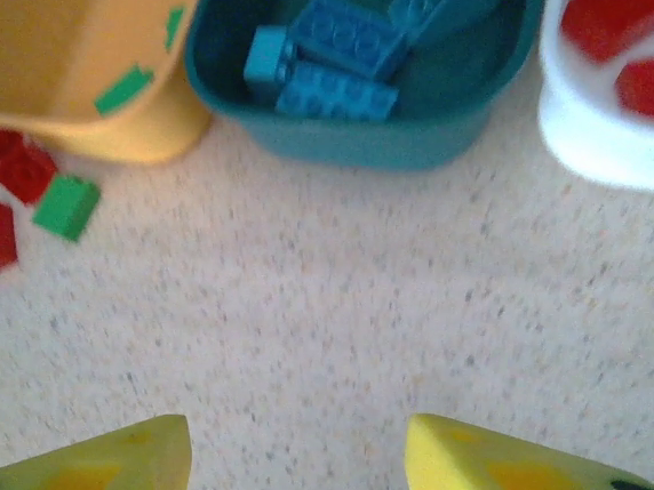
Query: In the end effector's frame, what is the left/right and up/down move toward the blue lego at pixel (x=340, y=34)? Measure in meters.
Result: 0.026 metres to the right and 0.081 metres up.
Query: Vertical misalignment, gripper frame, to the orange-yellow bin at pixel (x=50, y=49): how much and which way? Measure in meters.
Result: 0.074 metres up.
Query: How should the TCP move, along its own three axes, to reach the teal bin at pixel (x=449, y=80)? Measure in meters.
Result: 0.087 metres to the right, 0.058 metres up and 0.202 metres forward.
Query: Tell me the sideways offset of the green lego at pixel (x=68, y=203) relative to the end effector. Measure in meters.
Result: 0.150 metres to the left.
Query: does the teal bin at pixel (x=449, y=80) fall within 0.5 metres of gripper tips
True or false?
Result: True.
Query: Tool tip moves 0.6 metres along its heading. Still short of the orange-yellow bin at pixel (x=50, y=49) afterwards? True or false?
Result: False.
